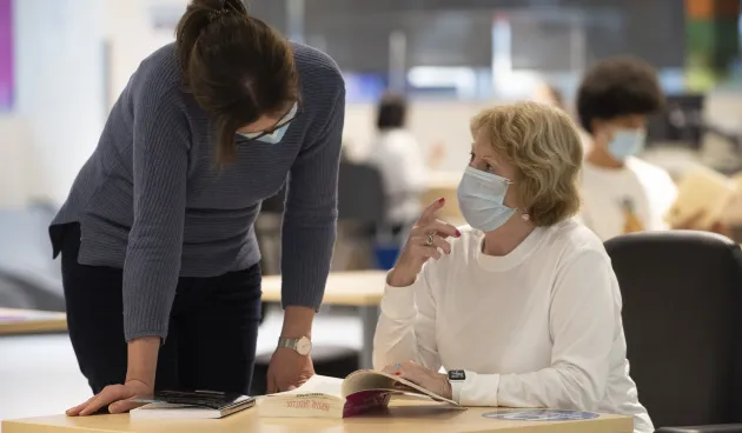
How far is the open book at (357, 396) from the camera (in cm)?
324.5
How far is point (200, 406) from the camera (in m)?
3.231
